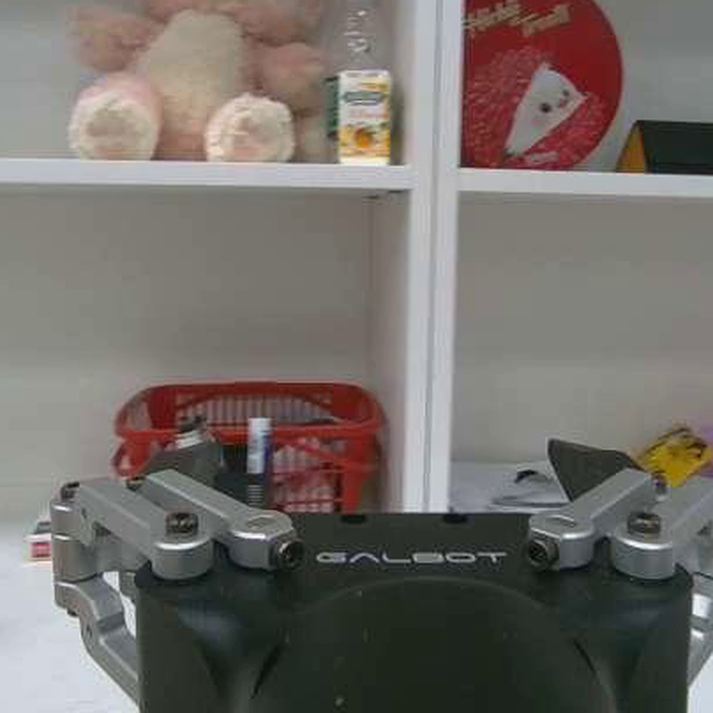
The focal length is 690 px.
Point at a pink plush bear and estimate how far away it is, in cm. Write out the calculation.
Location: (214, 78)
Opposite edges: (72, 35), (301, 37)
Span in pixels = √((301 − 72)² + (37 − 35)²) = 229 px
Physical span ≈ 21.8 cm
Depth = focal length × physical span ÷ span in pixels = 690 × 21.8 ÷ 229 = 65.7 cm
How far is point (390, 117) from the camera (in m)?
0.616
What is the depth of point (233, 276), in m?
0.776
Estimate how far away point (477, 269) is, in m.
0.804
